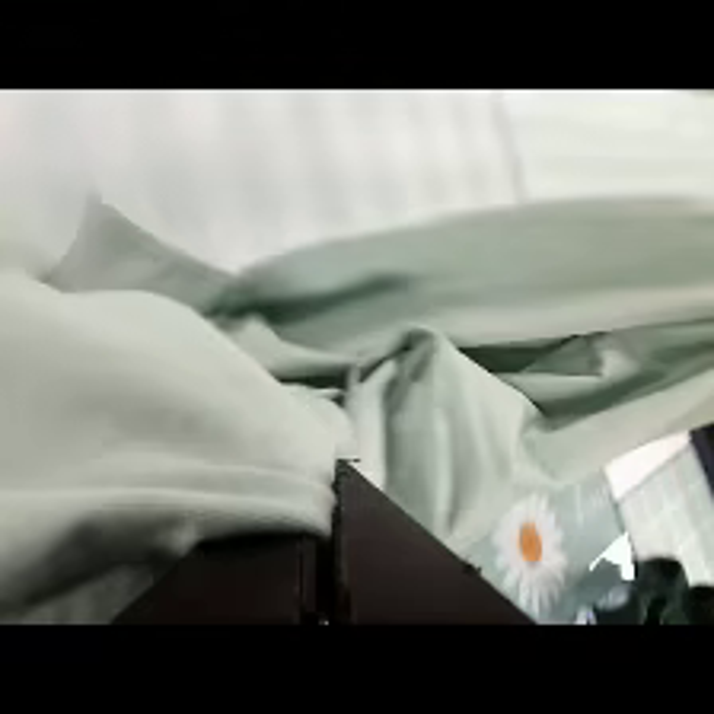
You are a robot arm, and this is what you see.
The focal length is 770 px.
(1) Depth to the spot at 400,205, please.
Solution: 67 centimeters
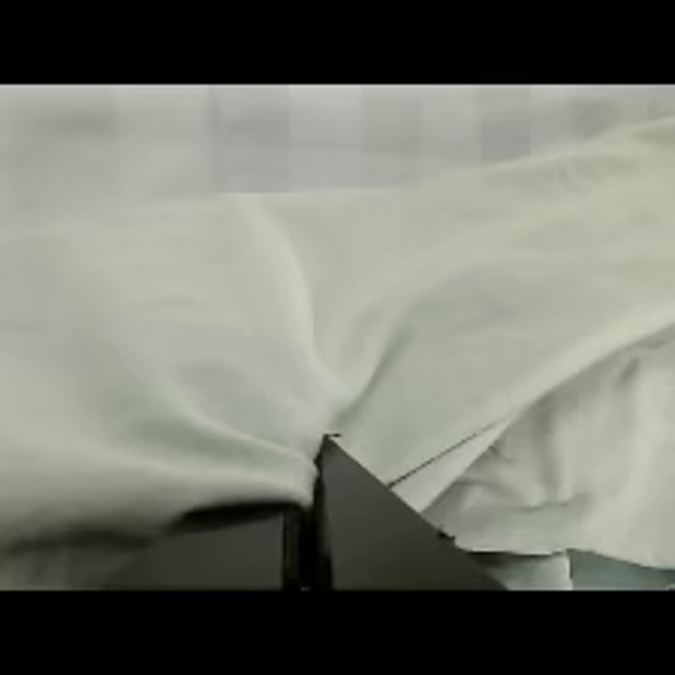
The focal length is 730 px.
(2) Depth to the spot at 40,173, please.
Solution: 26 centimeters
